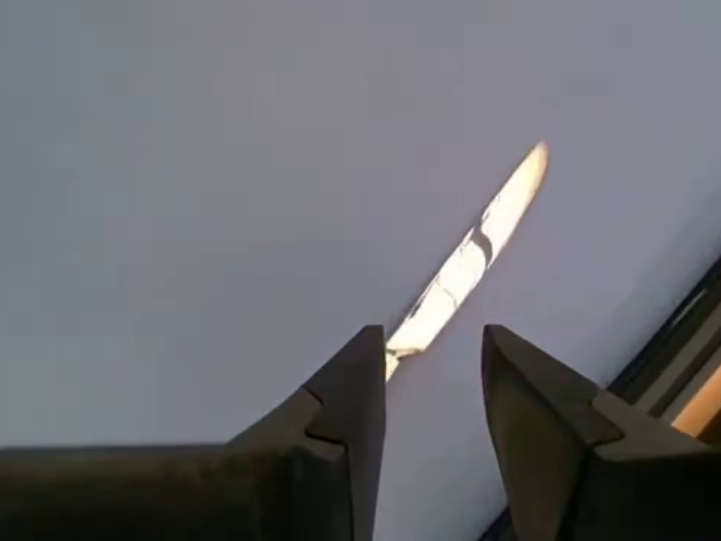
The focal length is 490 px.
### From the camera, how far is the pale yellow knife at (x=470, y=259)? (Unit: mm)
approximately 195 millimetres

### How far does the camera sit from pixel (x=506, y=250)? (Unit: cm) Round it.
approximately 20 centimetres

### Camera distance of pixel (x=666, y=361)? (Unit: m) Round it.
approximately 0.20 metres

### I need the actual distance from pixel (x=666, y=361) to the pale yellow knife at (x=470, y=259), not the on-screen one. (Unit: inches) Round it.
approximately 4 inches

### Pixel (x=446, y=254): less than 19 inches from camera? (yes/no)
yes

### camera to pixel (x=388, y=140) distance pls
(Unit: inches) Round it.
approximately 7 inches

